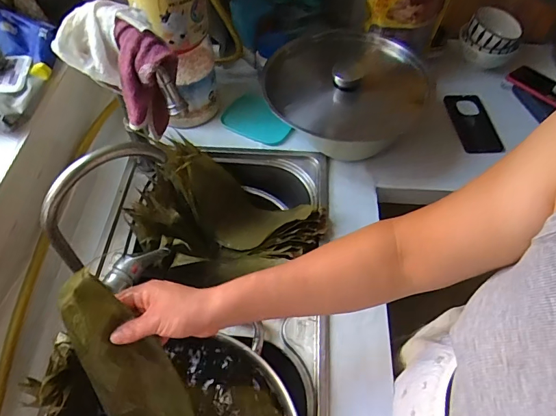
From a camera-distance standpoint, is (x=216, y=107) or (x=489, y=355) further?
(x=216, y=107)

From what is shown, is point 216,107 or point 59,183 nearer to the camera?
point 59,183

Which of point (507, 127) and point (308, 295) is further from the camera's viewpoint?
point (507, 127)

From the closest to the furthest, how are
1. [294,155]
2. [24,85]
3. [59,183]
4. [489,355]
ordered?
[489,355]
[59,183]
[24,85]
[294,155]

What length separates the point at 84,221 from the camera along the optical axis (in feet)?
2.239

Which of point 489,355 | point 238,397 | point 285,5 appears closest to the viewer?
point 489,355

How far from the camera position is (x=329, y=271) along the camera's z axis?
0.428m

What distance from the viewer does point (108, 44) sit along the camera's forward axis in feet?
1.638

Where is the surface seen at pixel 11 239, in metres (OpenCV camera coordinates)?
(-0.382, 0.045, 0.588)

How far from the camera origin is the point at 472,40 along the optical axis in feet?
2.957

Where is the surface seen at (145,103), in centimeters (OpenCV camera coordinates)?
(-16.9, -13.3, 52.1)

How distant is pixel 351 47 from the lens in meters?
0.851

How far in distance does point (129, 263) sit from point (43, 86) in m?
0.328

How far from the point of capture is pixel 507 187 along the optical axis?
31.6 centimetres

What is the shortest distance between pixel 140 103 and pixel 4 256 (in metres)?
0.301

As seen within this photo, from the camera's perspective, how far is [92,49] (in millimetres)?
497

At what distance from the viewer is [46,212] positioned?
0.435 metres

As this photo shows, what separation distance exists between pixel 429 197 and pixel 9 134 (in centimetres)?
71.9

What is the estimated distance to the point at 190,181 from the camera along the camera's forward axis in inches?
28.09

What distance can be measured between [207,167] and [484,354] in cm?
54.5

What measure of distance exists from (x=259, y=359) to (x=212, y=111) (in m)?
0.521

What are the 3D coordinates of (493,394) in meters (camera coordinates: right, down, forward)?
(0.156, 0.135, 0.296)

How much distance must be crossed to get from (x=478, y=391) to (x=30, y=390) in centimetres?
45.5
